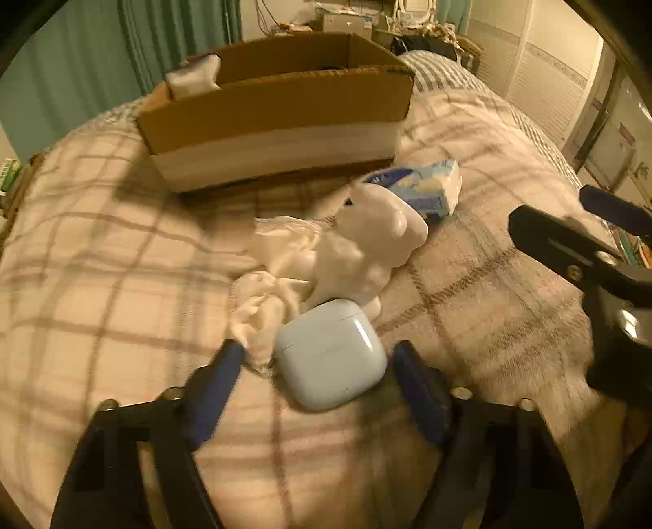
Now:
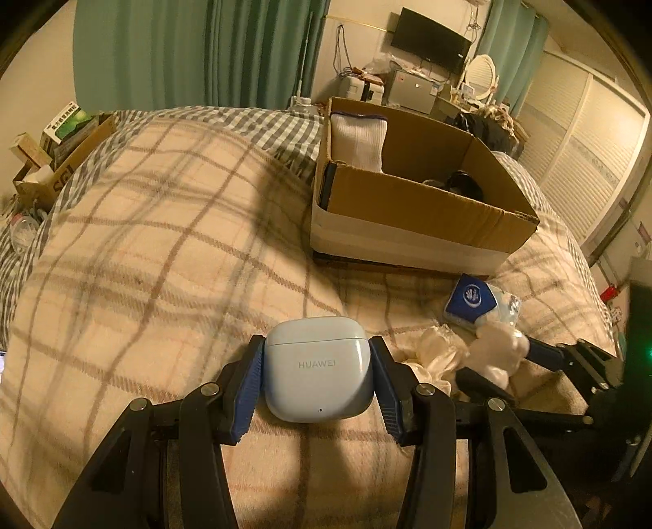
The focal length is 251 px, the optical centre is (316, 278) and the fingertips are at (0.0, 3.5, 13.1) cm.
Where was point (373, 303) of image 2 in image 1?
[240, 223]
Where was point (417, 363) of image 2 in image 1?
[262, 269]
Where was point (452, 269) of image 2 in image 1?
[331, 160]
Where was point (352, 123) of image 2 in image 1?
[184, 73]
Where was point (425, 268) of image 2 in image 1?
[295, 170]
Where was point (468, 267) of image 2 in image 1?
[350, 153]
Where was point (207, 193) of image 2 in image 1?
[87, 181]
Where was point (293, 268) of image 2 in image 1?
[146, 212]
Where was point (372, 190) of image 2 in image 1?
[182, 117]
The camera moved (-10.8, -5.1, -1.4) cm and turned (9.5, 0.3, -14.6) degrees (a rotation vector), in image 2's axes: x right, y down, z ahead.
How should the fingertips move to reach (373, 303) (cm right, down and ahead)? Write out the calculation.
Same point in image 1: (240, 223)
Lens distortion: small
With the camera's turn undone = (240, 223) rotated by (-9.5, -0.3, 14.6) degrees = (251, 248)
Shift in x = 251 - 373 = -122 px
Pixels from centre = 251 - 316 = -65 px
Depth = (focal length × move right - pixels from centre × move ahead) / shift = (251 × (-10.8) - (-65) × (-1.4)) / (-122) = (-2710.8 - 91) / (-122) = -2801.8 / (-122) = 23.0 cm
Right of the camera = (x - centre x) × depth / focal length = (373 - 316) × 23.0 / 251 = 5.2 cm
Down from the camera = (y - centre y) × depth / focal length = (303 - 278) × 23.0 / 251 = 2.3 cm
From the fingertips = (right, down, depth) - fingertips = (5.2, 2.3, 23.0) - (0.0, 3.5, 13.1) = (5.2, -1.2, 9.9) cm
If I closed now, would that point be between the fingertips? no
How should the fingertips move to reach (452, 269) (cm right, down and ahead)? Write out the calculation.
Same point in image 1: (331, 160)
Lens distortion: too large to triangulate
Depth by eye ≈ 22.2 cm
Right of the camera ≈ 13.5 cm
Down from the camera ≈ -0.9 cm
From the fingertips = (right, down, depth) - fingertips = (13.5, -0.9, 22.2) - (0.0, 3.5, 13.1) = (13.5, -4.4, 9.1) cm
If I closed now, would that point be between the fingertips? no
